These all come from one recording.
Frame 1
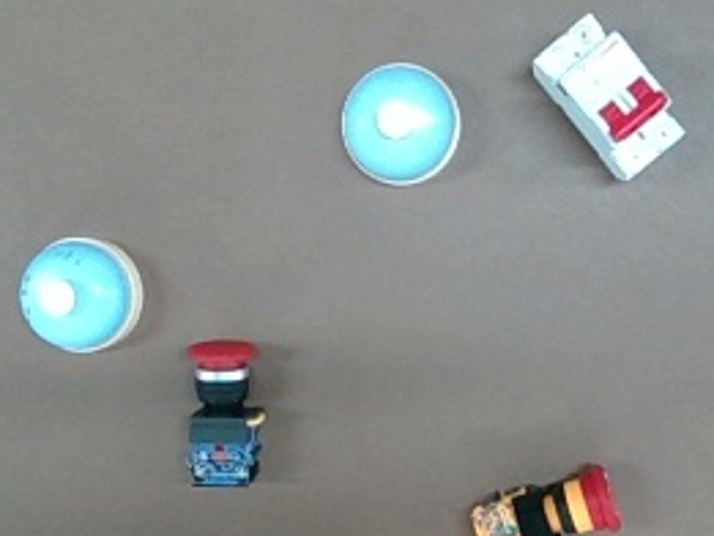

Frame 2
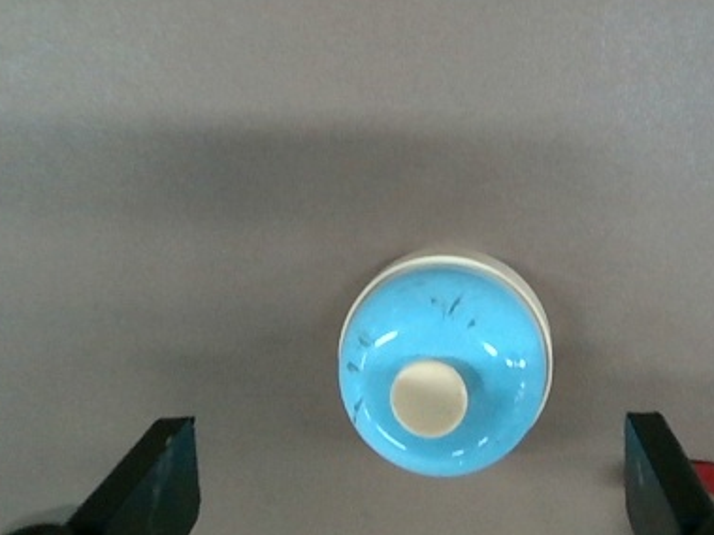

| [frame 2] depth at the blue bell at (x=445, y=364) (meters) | 0.185 |
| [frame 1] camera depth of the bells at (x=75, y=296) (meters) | 0.557 |
